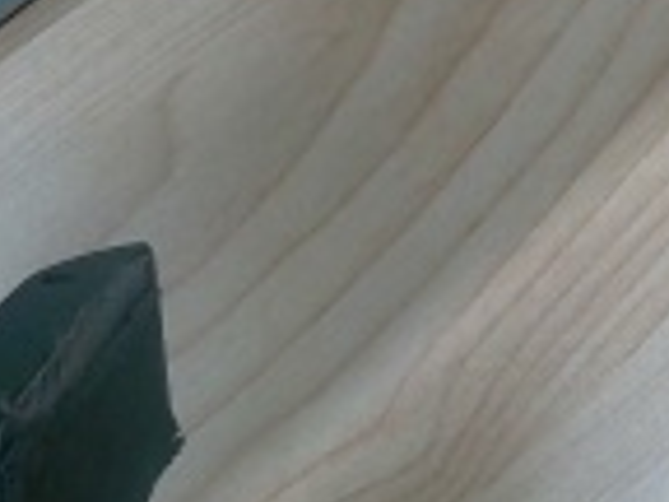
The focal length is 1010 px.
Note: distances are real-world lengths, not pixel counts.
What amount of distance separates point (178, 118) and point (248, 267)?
0.028 m

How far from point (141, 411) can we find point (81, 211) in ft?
0.252

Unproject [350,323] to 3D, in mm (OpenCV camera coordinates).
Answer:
(3, 12, 164)

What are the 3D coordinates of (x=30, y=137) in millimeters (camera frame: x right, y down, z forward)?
(-50, -18, 175)

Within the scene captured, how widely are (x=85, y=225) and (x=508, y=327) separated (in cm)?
7.1

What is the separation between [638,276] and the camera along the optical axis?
0.165 meters

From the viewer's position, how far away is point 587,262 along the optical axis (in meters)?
0.166

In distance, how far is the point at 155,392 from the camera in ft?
0.345

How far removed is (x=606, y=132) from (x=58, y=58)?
3.69 inches

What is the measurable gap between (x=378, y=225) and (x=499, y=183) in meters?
0.022

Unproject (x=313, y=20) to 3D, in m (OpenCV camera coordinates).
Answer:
(-0.003, -0.039, 0.180)

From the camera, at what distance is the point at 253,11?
18.0 centimetres

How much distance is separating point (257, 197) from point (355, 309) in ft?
0.082

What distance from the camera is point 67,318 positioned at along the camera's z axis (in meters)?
0.092

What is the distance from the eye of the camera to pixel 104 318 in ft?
0.311

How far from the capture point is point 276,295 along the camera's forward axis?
6.55 inches

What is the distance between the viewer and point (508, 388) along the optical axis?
6.32 inches

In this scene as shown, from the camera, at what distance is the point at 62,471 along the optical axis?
0.083m
